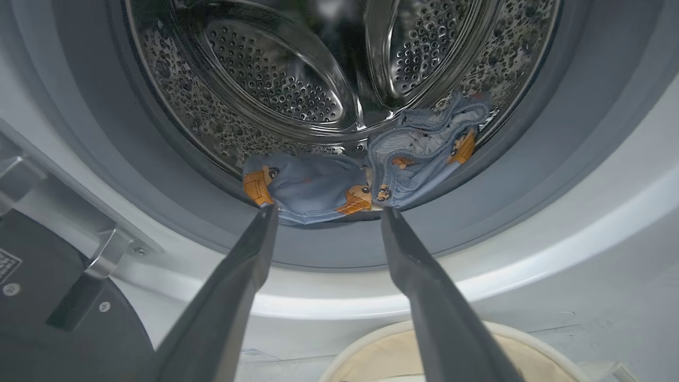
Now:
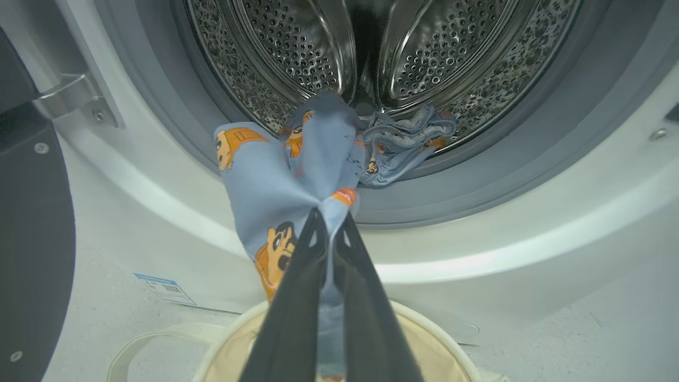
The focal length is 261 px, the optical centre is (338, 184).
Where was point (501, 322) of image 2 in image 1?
[596, 312]
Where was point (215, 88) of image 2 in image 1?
[228, 184]
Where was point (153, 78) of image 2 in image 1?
[170, 212]
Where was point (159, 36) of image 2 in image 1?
[163, 174]
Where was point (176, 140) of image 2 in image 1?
[209, 249]
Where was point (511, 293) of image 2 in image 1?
[596, 288]
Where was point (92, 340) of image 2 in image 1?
out of view
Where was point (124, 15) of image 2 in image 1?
[126, 177]
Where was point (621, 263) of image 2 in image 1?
out of view
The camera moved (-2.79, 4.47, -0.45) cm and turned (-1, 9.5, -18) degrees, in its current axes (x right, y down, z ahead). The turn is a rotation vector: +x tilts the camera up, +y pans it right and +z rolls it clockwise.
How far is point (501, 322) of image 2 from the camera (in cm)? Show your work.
In image 1: (596, 312)
Lens distortion: too large to triangulate
Estimated depth ≈ 38.1 cm
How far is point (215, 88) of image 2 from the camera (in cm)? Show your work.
In image 1: (228, 184)
Lens distortion: small
Corrected for the turn = (228, 184) rotated by (1, -9.5, 18) degrees = (180, 135)
Parallax in y = 135 - 88 = 47 px
Pixels from centre = 135 - 184 = -49 px
Depth = (focal length · move down - pixels from centre · move ahead) / parallax = (261 · 4.47 - (-49) · (-0.45)) / 47 = (1166.67 - 22.05) / 47 = 1144.62 / 47 = 24.4 cm
